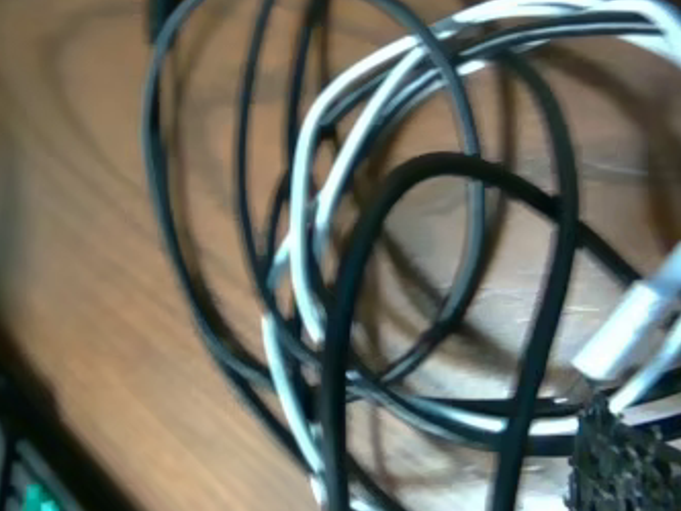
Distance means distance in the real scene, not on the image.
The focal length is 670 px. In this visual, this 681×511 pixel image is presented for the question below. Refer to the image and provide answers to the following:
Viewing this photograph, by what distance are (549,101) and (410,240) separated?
53 mm

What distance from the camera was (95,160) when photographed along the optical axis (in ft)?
0.917

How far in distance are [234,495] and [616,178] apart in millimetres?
162

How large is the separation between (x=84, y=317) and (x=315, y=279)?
0.147 metres

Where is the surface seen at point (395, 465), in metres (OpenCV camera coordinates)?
(0.015, 0.060, 0.196)

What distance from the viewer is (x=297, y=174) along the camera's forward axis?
19.3 centimetres

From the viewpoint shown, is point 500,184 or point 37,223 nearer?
point 500,184

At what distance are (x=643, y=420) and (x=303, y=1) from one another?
0.482 ft

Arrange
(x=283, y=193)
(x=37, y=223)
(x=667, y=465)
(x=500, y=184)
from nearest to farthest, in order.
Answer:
(x=667, y=465) < (x=500, y=184) < (x=283, y=193) < (x=37, y=223)

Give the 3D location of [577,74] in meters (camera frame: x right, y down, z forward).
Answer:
(0.053, -0.041, 0.163)

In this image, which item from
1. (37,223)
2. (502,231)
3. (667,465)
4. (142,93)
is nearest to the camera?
(667,465)

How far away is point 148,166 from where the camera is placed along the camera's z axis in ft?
0.801

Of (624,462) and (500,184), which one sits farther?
(500,184)

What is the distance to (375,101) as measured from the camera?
0.183 meters

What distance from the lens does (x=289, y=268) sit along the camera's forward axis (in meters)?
0.214

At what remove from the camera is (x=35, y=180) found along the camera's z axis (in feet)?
1.022

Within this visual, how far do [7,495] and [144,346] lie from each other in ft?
0.391

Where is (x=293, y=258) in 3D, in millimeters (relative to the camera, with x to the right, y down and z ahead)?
(-14, 1, 194)

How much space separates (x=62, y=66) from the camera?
0.292 metres

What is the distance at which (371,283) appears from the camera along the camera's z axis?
198 mm

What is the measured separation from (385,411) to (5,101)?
0.864ft

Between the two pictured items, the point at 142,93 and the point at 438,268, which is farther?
the point at 142,93

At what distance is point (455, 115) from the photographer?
7.12 inches
